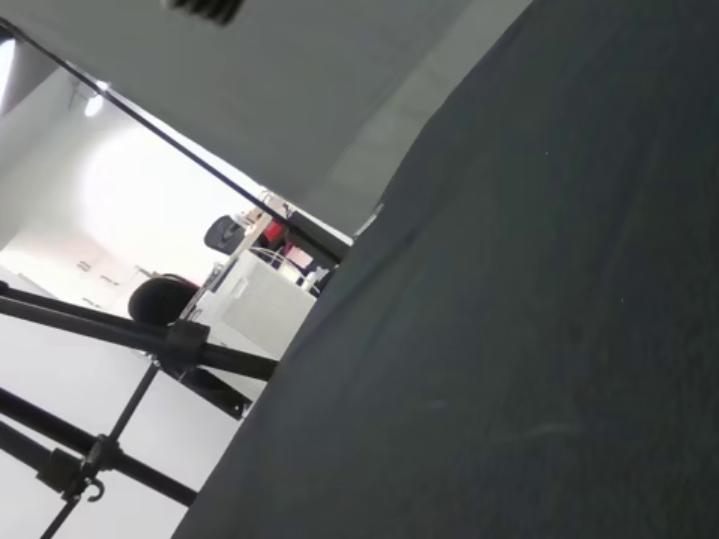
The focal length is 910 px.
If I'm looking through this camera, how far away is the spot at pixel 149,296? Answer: 3.346 meters
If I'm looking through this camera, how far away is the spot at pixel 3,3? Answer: 2.305 meters
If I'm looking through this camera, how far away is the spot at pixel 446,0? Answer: 1.868 meters
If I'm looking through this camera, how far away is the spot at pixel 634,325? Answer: 0.220 meters
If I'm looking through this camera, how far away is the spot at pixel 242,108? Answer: 2.291 meters
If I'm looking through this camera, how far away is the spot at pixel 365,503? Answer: 0.313 meters
